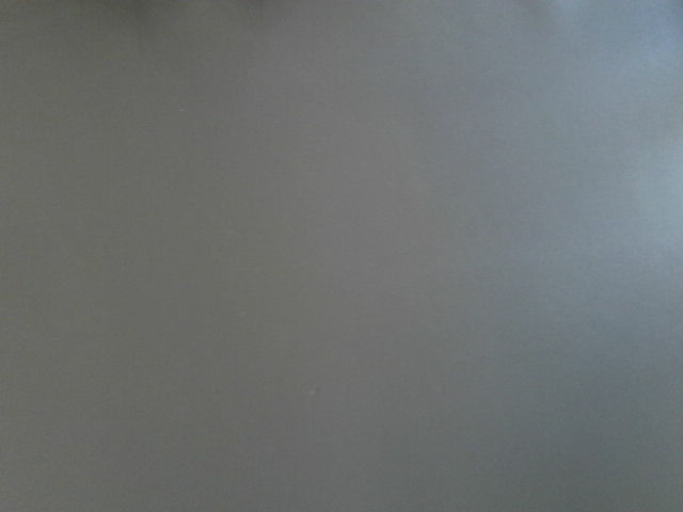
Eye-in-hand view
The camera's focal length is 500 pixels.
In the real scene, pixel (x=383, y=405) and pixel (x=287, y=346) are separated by 3.4 in, point to point.
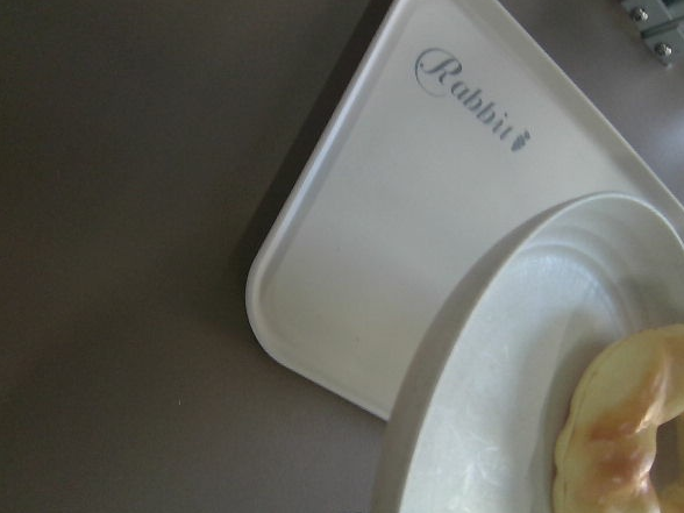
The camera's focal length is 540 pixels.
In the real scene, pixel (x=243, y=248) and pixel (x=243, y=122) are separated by 2.3 in, point to point.
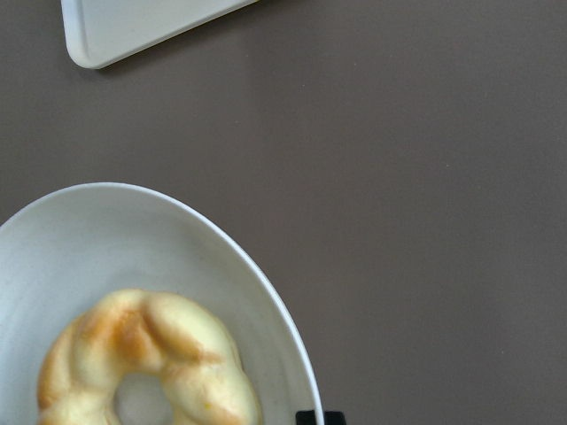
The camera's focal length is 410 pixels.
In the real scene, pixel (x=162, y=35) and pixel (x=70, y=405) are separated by 11.8 in, point to point.
